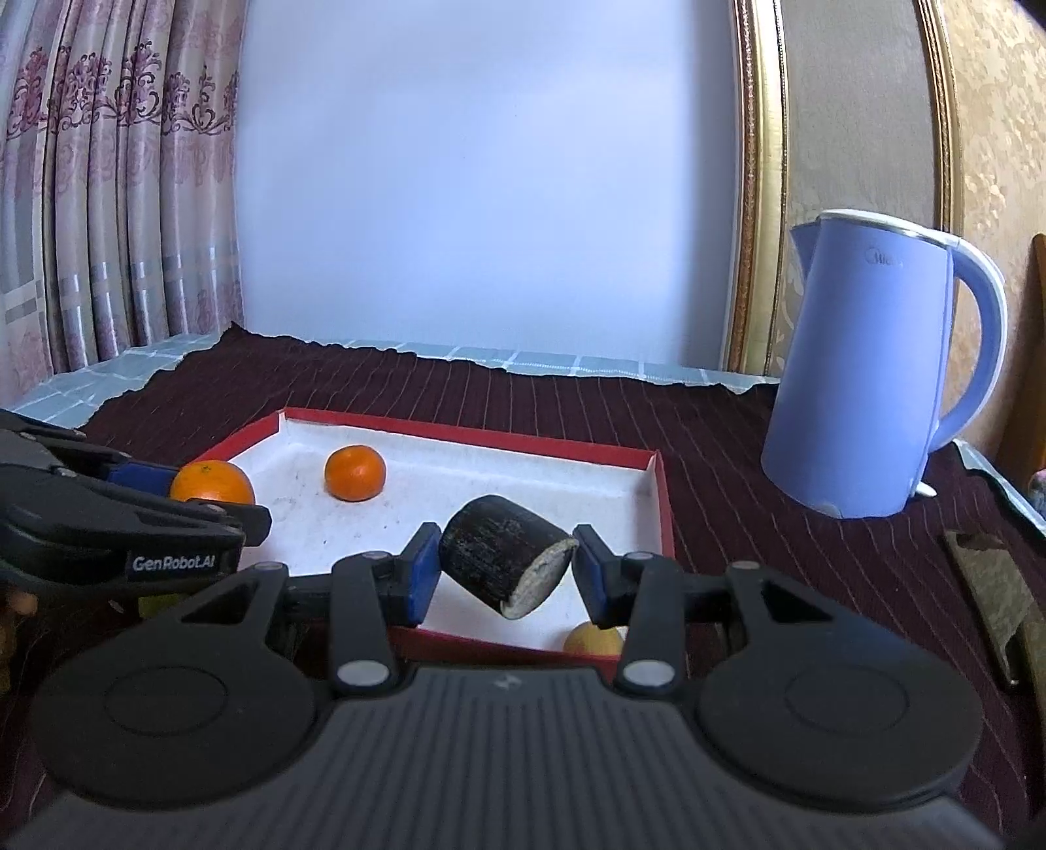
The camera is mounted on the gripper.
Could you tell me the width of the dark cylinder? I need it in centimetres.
3
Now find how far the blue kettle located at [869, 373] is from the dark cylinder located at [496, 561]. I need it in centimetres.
31
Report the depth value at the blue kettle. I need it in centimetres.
28
